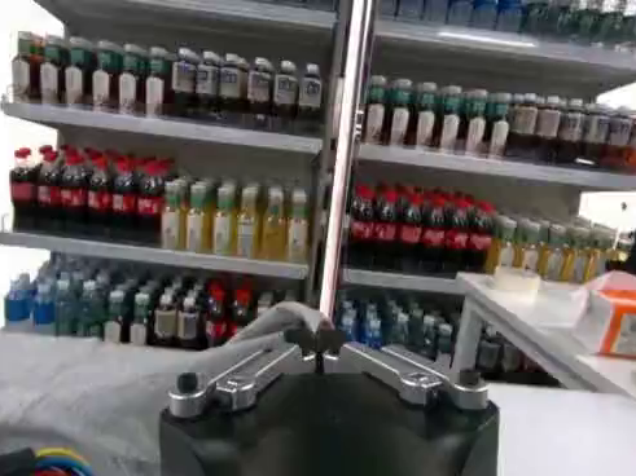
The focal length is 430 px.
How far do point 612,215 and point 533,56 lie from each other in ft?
2.224

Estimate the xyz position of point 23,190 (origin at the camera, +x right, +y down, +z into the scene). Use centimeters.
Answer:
(-82.5, -13.3, 116.8)

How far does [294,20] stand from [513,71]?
745mm

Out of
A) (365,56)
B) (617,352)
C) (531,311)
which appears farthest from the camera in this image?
(365,56)

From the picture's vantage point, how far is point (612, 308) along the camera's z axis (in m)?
0.652

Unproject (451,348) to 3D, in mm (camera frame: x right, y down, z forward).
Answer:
(400, 332, 1292)

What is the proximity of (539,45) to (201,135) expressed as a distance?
971mm

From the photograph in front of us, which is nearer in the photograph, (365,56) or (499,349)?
(365,56)

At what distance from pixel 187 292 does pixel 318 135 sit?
62.5 centimetres

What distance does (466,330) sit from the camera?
1.085 metres

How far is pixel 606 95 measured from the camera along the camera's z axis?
5.367 ft

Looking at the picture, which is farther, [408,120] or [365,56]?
[408,120]

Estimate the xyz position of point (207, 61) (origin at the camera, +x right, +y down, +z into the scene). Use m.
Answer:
(-0.305, -0.487, 1.179)

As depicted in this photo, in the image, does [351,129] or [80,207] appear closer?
[351,129]

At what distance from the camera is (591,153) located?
128.7 cm

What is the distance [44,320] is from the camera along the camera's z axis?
1.209 m

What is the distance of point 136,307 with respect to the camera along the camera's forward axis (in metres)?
1.231

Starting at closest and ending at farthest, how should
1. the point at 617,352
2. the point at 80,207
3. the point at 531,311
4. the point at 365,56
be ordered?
1. the point at 617,352
2. the point at 531,311
3. the point at 365,56
4. the point at 80,207

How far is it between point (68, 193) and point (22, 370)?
90.5cm

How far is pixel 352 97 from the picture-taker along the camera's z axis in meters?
1.050

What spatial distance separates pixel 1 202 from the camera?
1761mm

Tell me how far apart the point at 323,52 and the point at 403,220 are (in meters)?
0.613

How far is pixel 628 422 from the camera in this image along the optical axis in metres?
0.467
